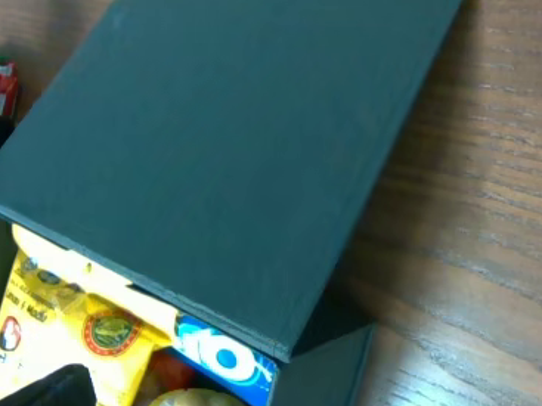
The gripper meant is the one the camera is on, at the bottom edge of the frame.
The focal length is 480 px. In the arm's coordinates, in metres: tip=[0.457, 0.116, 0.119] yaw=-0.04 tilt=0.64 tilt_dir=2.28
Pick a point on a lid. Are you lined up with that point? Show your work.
Lid: at (188, 161)
Going straight down, the gripper lands at: (455, 313)
Offset right in the picture ~ -0.099 m
Offset up in the picture ~ 0.064 m
Picture right, in the arm's axes = (cos(yaw), sin(yaw)) = (cos(-0.04), sin(-0.04)) = (0.999, -0.040)
Picture up, in the arm's axes = (-sin(yaw), cos(yaw)) = (0.040, 0.999)
Move = offset right * picture right + offset up * picture up = -0.099 * (0.999, -0.040) + 0.064 * (0.040, 0.999) = (-0.096, 0.068) m
Goal = tip + move = (0.457, 0.116) + (-0.096, 0.068) = (0.361, 0.184) m
Length of the move = sqrt((-0.096)**2 + 0.068**2) = 0.118 m
Lined up (within 0.02 m)? 0.118 >= 0.02, so no
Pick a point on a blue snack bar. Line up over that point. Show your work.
Blue snack bar: at (238, 366)
Going straight down, the gripper lands at: (455, 313)
Offset right in the picture ~ -0.088 m
Offset up in the picture ~ -0.026 m
Picture right, in the arm's axes = (cos(yaw), sin(yaw)) = (cos(-0.04), sin(-0.04)) = (0.999, -0.040)
Picture up, in the arm's axes = (-sin(yaw), cos(yaw)) = (0.040, 0.999)
Move = offset right * picture right + offset up * picture up = -0.088 * (0.999, -0.040) + (-0.026) * (0.040, 0.999) = (-0.089, -0.022) m
Goal = tip + move = (0.457, 0.116) + (-0.089, -0.022) = (0.368, 0.094) m
Length of the move = sqrt((-0.089)**2 + (-0.022)**2) = 0.092 m
Lined up already (within 0.02 m)? 0.092 >= 0.02, so no
